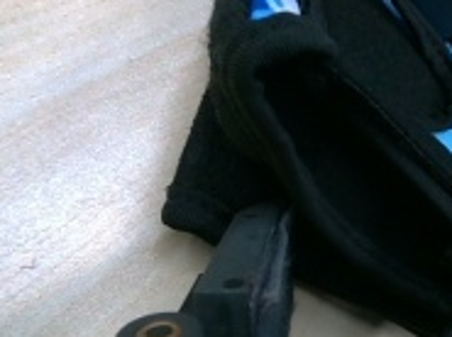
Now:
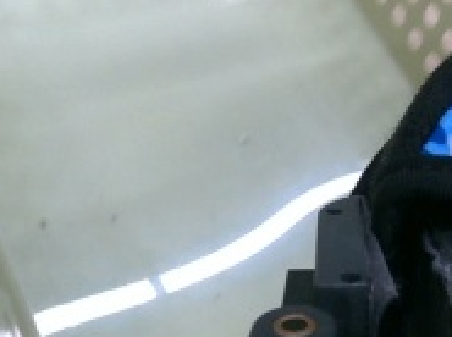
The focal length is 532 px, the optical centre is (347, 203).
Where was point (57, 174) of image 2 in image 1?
out of view
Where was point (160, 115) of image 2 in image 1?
out of view
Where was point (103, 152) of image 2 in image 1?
out of view
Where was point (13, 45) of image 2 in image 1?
out of view
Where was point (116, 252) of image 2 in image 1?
out of view
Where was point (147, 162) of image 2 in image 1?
out of view
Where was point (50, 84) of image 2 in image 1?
out of view
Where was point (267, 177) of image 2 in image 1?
out of view
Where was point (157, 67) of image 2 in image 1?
out of view
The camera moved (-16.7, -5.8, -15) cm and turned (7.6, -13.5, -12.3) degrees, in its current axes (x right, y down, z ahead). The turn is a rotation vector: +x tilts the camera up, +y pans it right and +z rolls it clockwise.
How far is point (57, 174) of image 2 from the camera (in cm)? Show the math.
In image 1: out of view, so can't triangulate
Depth ≈ 18.8 cm
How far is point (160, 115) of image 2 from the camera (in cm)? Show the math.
In image 1: out of view, so can't triangulate
Depth ≈ 21.3 cm
